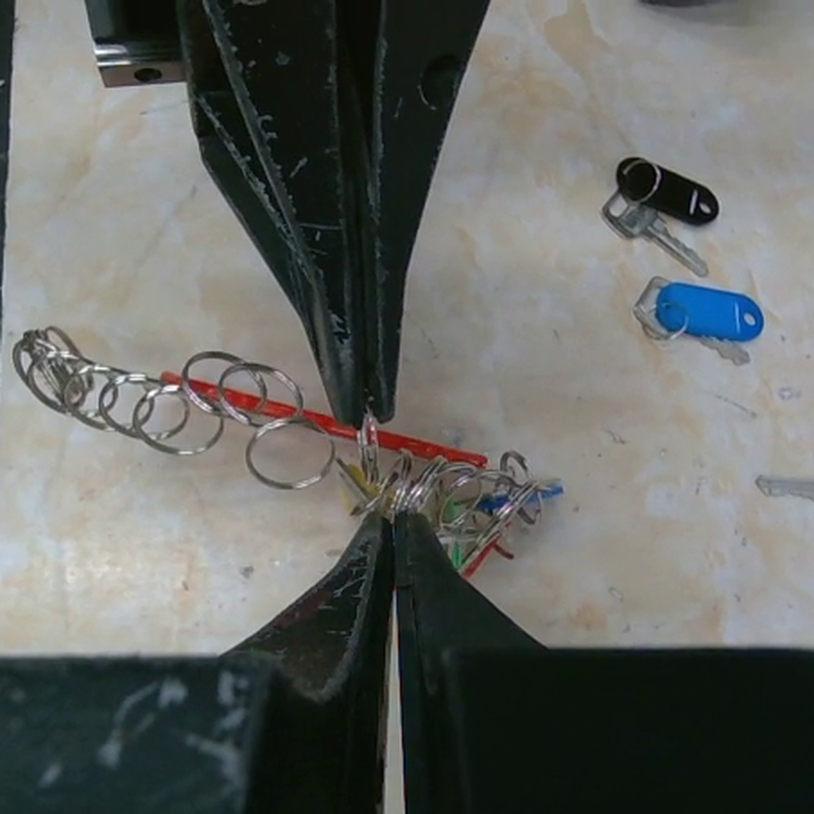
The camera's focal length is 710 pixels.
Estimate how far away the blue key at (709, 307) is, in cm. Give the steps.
True size ≈ 2.1 cm
Edges: (705, 336), (713, 290)
Size in pixels = sqrt((713 - 705)^2 + (336 - 290)^2) = 47 px
Distance = focal length * true size / size in pixels = 710 * 2.1 / 47 = 31.7 cm
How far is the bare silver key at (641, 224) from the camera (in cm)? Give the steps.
True size ≈ 4.4 cm
Edges: (605, 206), (696, 253)
Size in pixels = sqrt((696 - 605)^2 + (253 - 206)^2) = 102 px
Distance = focal length * true size / size in pixels = 710 * 4.4 / 102 = 30.6 cm
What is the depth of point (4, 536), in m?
0.240
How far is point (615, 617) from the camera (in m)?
0.262
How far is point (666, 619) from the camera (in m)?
0.265
